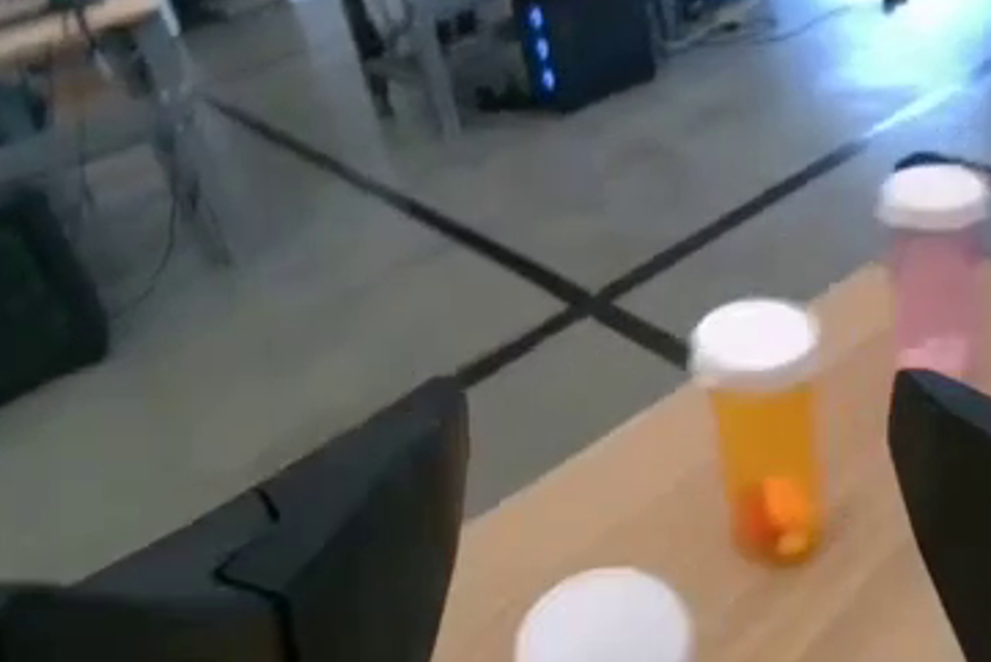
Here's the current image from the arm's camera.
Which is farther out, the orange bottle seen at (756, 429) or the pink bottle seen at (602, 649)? the orange bottle
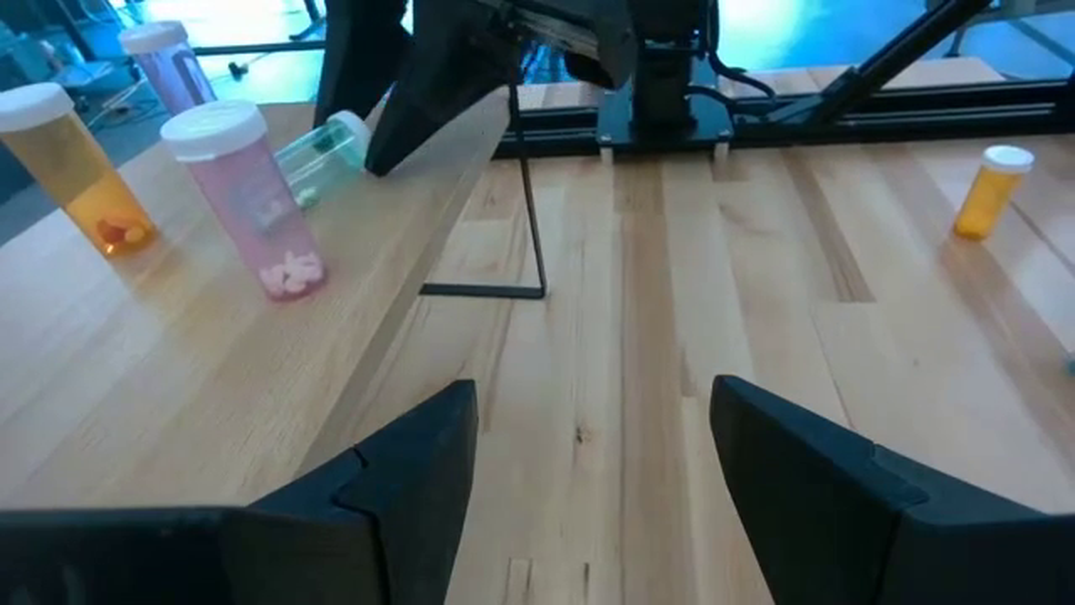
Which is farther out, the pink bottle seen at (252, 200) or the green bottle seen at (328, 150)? the green bottle
